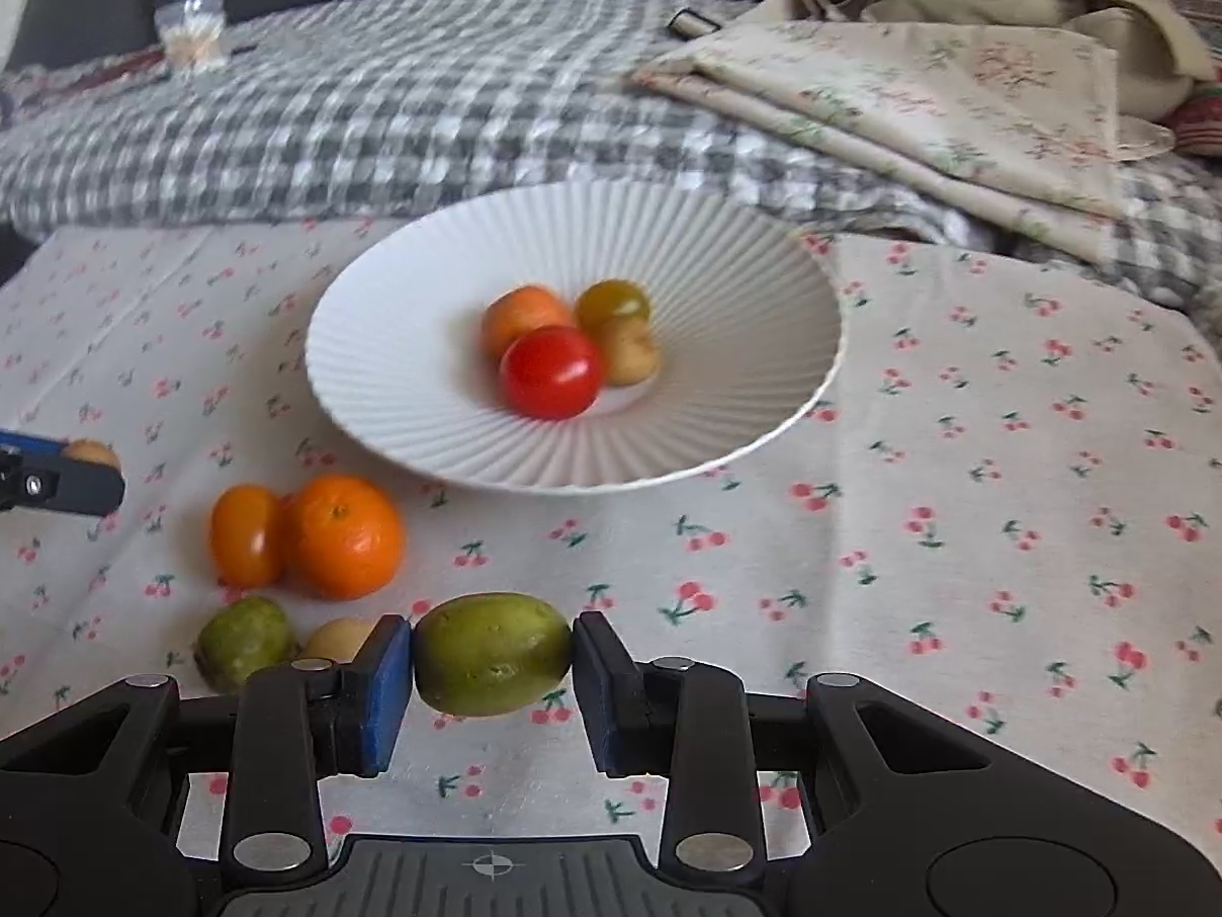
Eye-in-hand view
If the orange at column 344, row 528 were picked up and set down at the cherry-print cloth at column 1025, row 515, it would have traveled across the image to the right.
compared to the orange at column 344, row 528, the tan fruit at column 631, row 355 is more to the right in this shot.
The cherry-print cloth at column 1025, row 515, as compared with the green fruit at column 485, row 652, is found further to the right in the image.
The vertical direction in the picture that takes the tan fruit at column 631, row 355 to the orange at column 344, row 528 is down.
The vertical direction in the picture that takes the tan fruit at column 631, row 355 to the cherry-print cloth at column 1025, row 515 is down.
Pushing the green fruit at column 485, row 652 to the tan fruit at column 631, row 355 moves it, in depth from the camera, farther
In terms of distance from the viewer, the green fruit at column 485, row 652 is, compared with the orange at column 344, row 528, closer.
